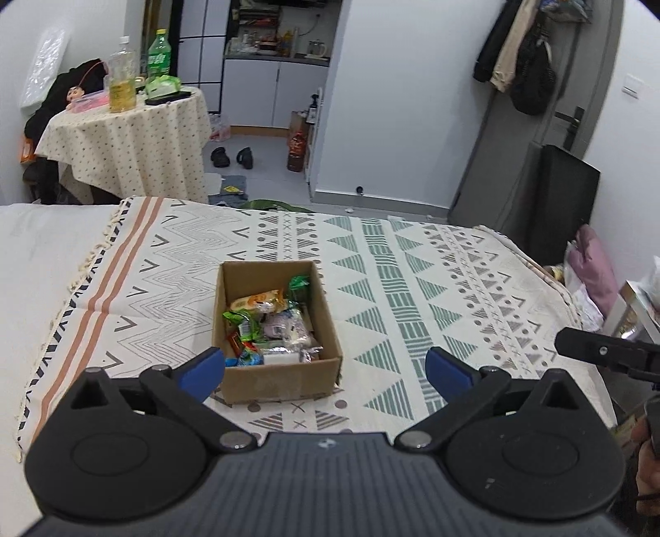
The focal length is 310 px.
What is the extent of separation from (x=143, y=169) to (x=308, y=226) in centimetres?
53.4

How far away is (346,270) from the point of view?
655mm

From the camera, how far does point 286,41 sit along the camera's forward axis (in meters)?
2.335

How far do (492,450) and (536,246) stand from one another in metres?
1.035

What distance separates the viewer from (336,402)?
1.358 ft

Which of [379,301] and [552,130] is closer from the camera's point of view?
[379,301]

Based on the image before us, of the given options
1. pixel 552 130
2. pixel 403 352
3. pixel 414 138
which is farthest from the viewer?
pixel 414 138

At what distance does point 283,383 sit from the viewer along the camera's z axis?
14.06 inches

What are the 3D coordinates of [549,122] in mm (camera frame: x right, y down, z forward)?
(1042, -715, 1012)

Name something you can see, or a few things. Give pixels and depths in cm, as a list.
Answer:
- round table (131, 140): 65.9 cm
- patterned blanket (413, 289): 63.9 cm

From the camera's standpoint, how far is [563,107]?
2.974ft

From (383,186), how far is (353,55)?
31.83 inches

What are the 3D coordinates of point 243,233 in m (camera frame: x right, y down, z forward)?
(-0.193, -0.100, 0.702)

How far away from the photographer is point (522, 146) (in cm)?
122.1

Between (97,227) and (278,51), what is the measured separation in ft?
8.450

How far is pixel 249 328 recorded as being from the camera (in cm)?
44.0

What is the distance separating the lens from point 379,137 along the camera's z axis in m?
1.574

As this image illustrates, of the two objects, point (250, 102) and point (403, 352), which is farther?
point (250, 102)
